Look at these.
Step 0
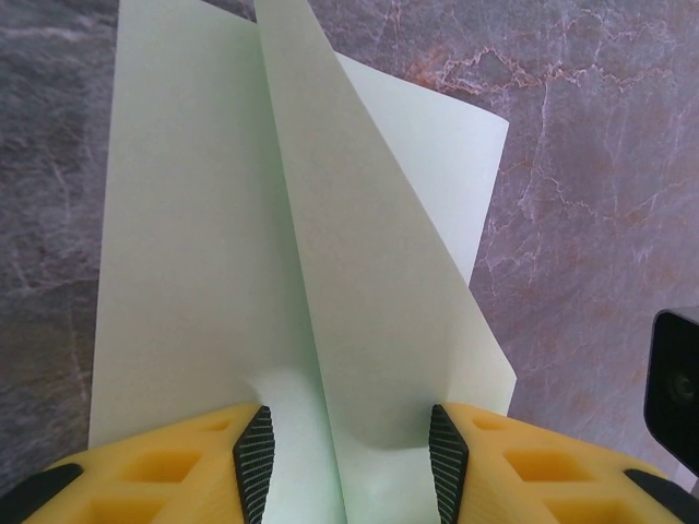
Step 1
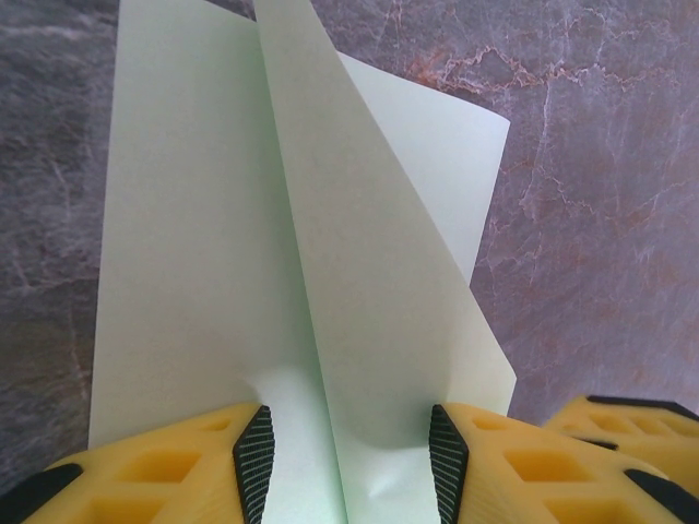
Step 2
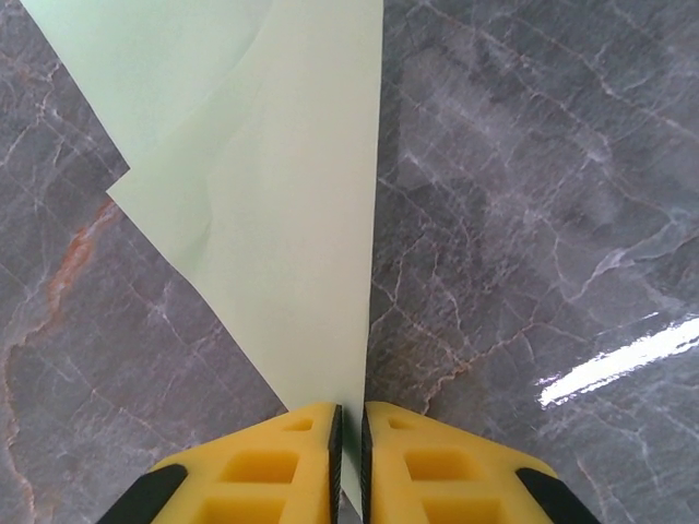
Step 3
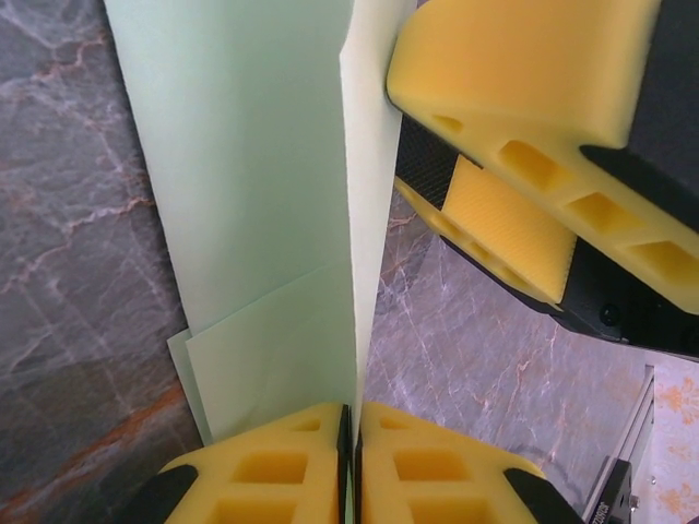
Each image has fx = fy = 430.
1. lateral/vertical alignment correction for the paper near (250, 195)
left by 18 millimeters, up by 50 millimeters
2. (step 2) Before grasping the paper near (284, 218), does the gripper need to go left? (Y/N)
Y
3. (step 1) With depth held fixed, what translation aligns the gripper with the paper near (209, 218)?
left by 25 millimeters, up by 46 millimeters
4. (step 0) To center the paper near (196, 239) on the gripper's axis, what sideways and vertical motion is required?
left by 27 millimeters, up by 43 millimeters
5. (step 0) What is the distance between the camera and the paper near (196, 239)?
75 millimeters
